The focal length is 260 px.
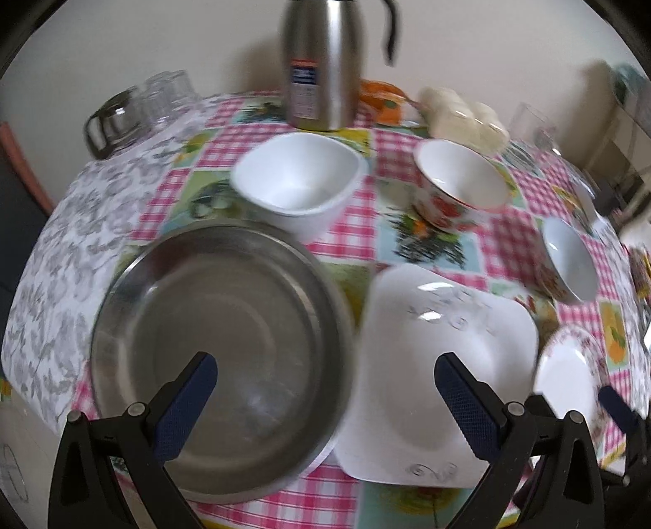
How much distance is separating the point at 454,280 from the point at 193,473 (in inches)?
11.44

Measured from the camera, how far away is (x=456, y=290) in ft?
0.663

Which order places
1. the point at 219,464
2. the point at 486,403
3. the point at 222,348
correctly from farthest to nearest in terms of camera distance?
the point at 222,348, the point at 219,464, the point at 486,403

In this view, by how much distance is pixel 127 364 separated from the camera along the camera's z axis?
0.177 m

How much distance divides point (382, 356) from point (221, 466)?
0.509 ft

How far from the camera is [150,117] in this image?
1.117 feet

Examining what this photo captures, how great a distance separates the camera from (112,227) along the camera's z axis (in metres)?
0.263

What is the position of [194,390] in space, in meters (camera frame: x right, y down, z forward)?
(-0.051, 0.048, 0.082)

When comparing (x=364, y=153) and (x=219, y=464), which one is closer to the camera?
(x=219, y=464)

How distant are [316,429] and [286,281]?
0.125 meters

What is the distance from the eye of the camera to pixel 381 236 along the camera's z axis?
256 mm

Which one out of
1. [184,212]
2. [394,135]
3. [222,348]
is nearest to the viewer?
[222,348]

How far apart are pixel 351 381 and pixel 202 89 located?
660mm

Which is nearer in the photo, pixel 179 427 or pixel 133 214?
pixel 179 427

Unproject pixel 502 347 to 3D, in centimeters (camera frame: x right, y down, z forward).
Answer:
(16.1, 7.2, 18.4)

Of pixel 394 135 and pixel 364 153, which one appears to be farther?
pixel 394 135

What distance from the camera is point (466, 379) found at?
0.080 metres

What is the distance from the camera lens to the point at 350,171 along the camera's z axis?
23.5 centimetres

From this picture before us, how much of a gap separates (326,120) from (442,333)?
1.075ft

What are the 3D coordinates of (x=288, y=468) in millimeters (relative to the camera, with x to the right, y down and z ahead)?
(-24, 131, 126)

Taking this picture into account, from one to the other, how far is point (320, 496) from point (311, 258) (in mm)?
189

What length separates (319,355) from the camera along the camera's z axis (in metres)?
0.191

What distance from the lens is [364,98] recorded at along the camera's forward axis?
373mm
